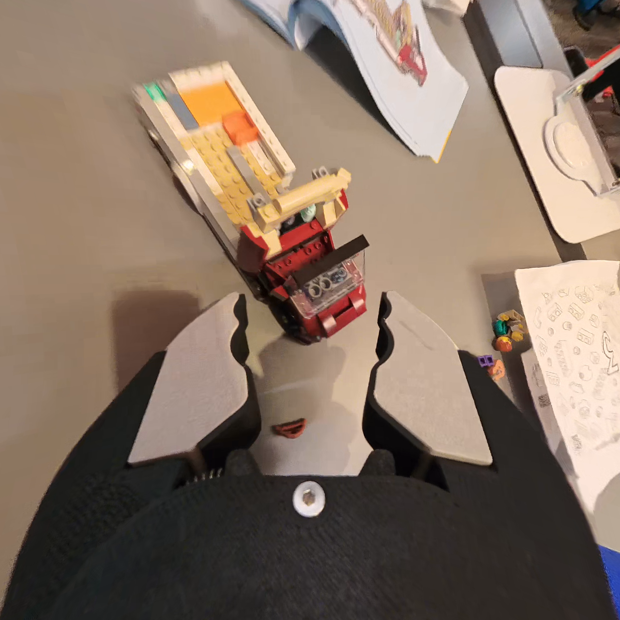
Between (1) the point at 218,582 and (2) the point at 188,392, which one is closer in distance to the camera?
(1) the point at 218,582

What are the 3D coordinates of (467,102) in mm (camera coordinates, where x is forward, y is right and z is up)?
(298, 176, 228)

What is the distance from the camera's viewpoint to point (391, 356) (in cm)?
8.7

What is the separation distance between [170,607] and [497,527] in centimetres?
5.5

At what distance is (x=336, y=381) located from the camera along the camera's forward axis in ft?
0.64

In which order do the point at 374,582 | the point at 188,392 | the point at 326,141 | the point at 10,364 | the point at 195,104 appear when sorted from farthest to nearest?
the point at 326,141, the point at 195,104, the point at 10,364, the point at 188,392, the point at 374,582

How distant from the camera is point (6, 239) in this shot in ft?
0.50

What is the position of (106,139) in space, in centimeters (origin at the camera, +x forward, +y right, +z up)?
(17.8, -12.9, 10.9)

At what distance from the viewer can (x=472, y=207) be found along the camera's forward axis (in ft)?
0.89

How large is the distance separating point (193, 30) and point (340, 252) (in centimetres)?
21.9

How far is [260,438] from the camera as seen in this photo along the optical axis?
0.17 meters

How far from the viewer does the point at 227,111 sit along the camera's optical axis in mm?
178

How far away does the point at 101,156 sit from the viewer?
0.17 metres

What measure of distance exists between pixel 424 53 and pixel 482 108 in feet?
0.30

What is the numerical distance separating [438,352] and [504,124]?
369mm

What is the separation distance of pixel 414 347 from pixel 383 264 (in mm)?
146

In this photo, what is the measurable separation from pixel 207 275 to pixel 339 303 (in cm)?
9.0

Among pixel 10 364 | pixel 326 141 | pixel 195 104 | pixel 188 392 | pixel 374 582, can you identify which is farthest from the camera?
pixel 326 141

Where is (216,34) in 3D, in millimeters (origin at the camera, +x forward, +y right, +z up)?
(216, -73, 215)

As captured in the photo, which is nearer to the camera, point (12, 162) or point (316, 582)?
point (316, 582)

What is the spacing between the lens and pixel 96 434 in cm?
6.6

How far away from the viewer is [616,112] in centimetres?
227.9

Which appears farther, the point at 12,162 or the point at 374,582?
the point at 12,162
